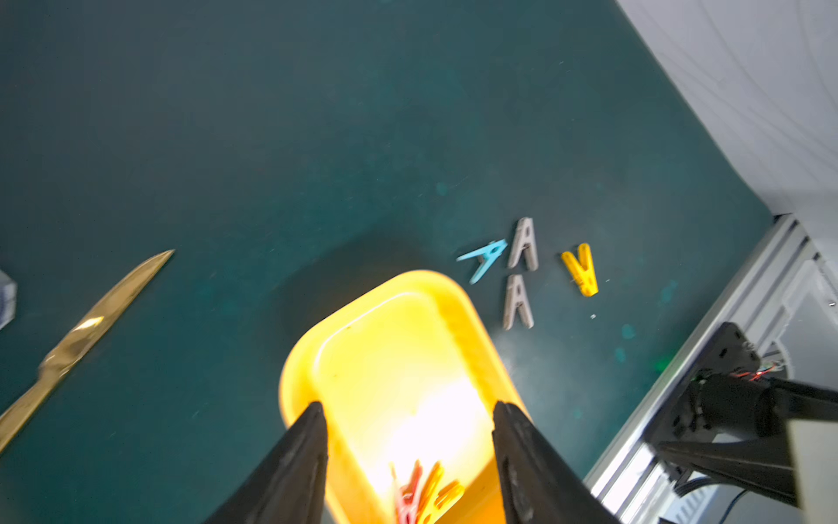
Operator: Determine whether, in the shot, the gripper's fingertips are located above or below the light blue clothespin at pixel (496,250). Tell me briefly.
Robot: In the shot, the gripper's fingertips are below the light blue clothespin at pixel (496,250).
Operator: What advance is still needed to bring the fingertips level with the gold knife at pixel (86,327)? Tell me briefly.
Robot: About 12.9 cm, forward only.
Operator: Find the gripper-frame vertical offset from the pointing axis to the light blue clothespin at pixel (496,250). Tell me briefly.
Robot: It's 5.3 cm down in the gripper's frame.
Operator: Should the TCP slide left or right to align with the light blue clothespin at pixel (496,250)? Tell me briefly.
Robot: Right.
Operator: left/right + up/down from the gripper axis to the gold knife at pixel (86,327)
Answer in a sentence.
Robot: Move the gripper 27.3 cm to the left and 7.0 cm down.
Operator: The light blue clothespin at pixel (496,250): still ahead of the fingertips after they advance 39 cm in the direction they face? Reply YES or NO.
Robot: NO.
